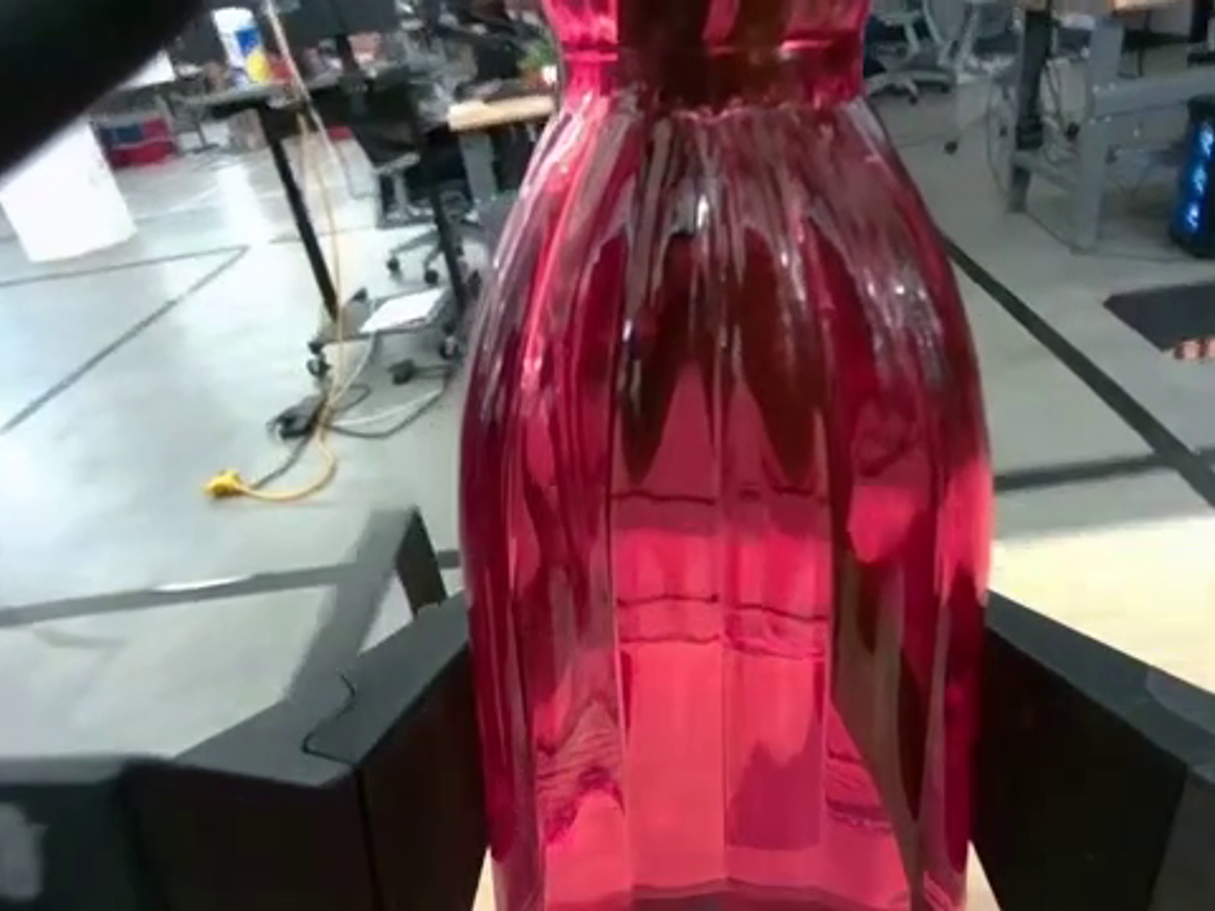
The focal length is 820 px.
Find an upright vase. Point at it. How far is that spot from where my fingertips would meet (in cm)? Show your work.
Where the fingertips would meet: at (721, 606), depth ≈ 11.0 cm
Upright vase: at (715, 482), depth ≈ 7.6 cm
Forward = object depth − fingertip depth = 7.6 − 11.0 = -3.4 cm
Right of the fingertips ≈ -0.4 cm
Down from the fingertips ≈ -1.7 cm
Straight-line distance = √(forward² + right² + down²) = √((-3.4)² + (-0.4)² + (-1.7)²) = 3.8 cm
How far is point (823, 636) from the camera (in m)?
0.080
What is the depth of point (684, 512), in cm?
7.7
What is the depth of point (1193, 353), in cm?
221.2
